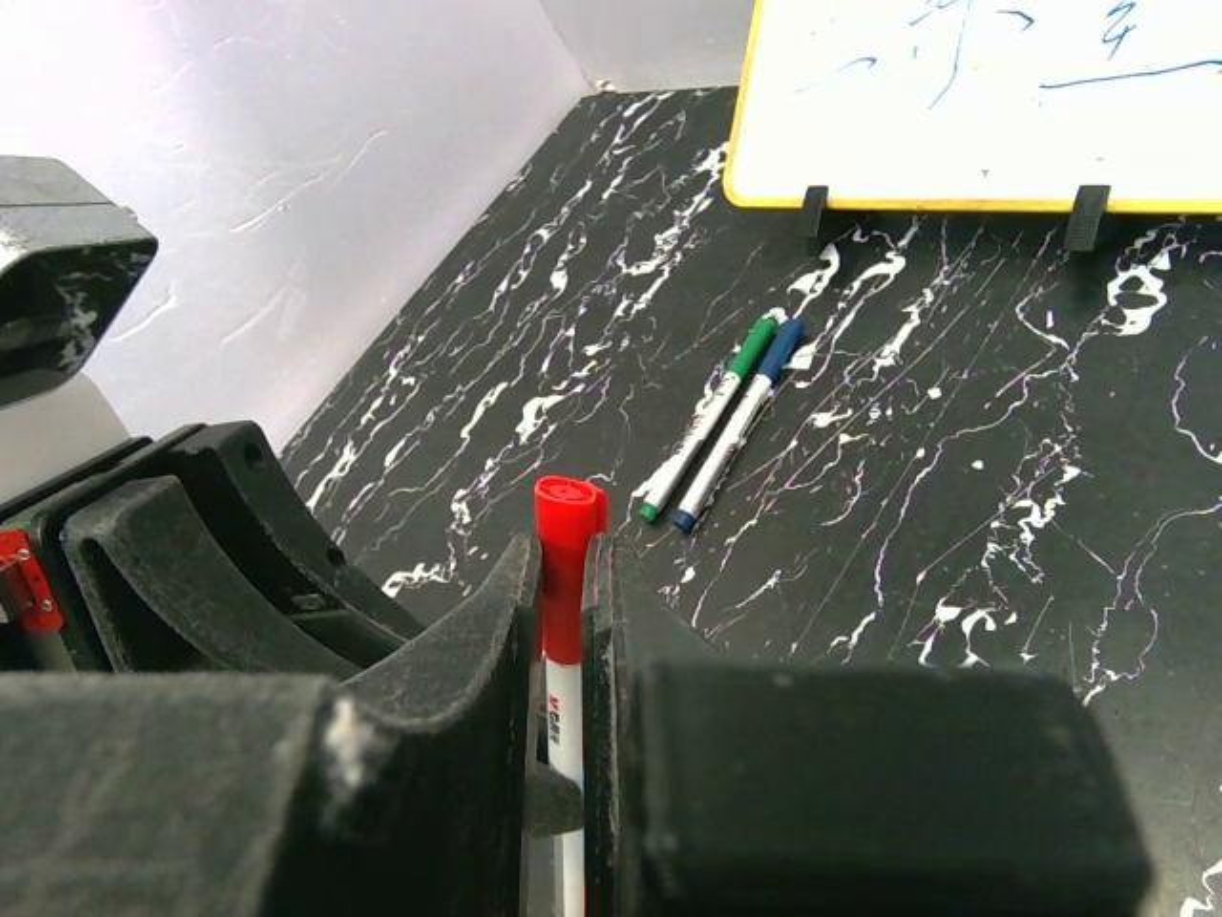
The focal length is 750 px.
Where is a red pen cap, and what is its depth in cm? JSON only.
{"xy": [569, 507], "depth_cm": 13.9}
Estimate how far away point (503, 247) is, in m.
0.676
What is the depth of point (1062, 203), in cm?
36.4
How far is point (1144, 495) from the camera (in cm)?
30.0
